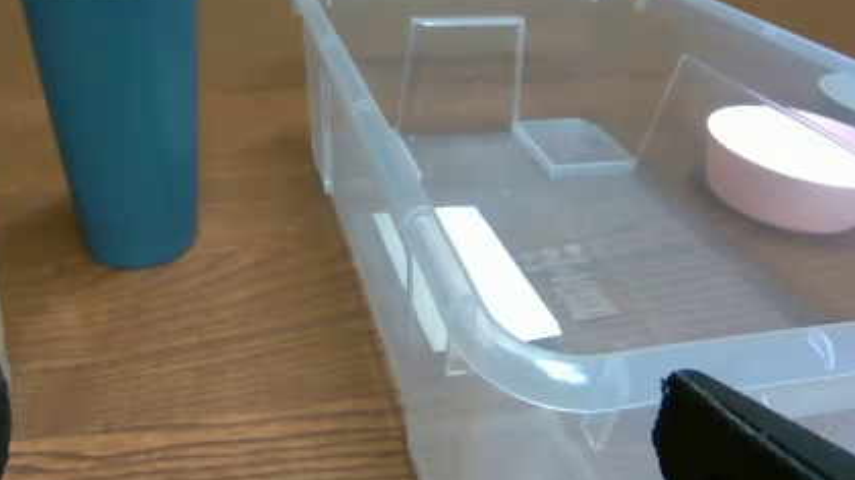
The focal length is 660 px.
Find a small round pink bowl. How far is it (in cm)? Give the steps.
Position in the image: (790, 177)
Endpoints: (781, 226), (818, 116)
Size in pixels = √((818 - 781)² + (226 - 116)²) = 116 px
Actual size ≈ 6.8 cm
Depth = focal length · actual size / size in pixels = 660 · 6.8 / 116 = 38.7 cm
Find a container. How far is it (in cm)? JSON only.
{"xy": [524, 84], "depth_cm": 52.6}
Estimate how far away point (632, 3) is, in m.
0.488
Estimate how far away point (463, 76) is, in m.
0.513
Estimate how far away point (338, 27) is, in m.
0.478
